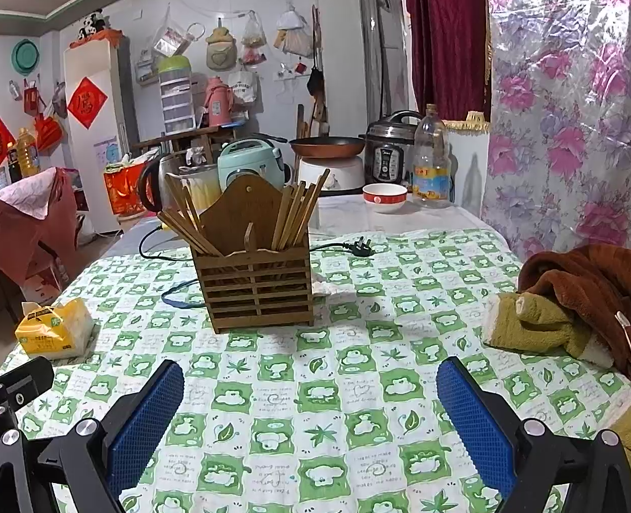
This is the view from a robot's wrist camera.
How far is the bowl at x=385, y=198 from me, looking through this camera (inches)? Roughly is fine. ~30 in
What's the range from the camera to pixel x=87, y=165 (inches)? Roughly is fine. ~79 in
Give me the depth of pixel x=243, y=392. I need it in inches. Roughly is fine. ~12 in
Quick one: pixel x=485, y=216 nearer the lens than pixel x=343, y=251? no
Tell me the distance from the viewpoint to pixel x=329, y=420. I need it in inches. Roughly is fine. ~11 in
